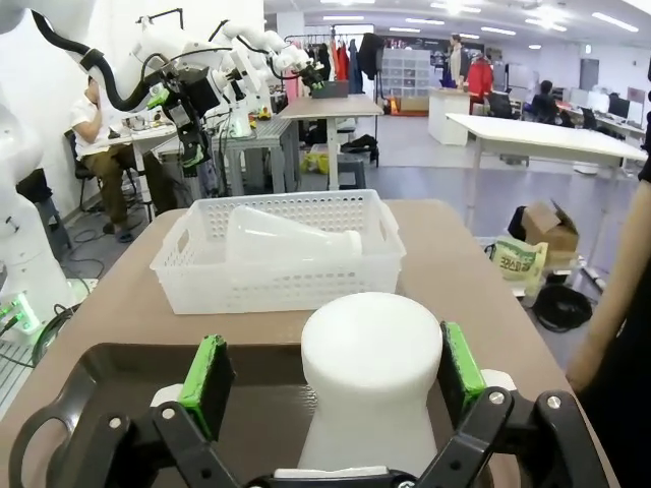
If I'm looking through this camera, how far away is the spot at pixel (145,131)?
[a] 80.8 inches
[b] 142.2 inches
a
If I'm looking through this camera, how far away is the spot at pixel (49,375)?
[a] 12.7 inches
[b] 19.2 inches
a
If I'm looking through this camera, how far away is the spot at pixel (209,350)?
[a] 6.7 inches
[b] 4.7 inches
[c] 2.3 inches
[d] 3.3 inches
b
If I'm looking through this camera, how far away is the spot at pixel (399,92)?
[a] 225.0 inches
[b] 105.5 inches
a
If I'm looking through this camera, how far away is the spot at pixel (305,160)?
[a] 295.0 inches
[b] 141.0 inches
b
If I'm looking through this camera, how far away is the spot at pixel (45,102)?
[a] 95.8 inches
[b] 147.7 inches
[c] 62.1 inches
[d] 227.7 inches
a
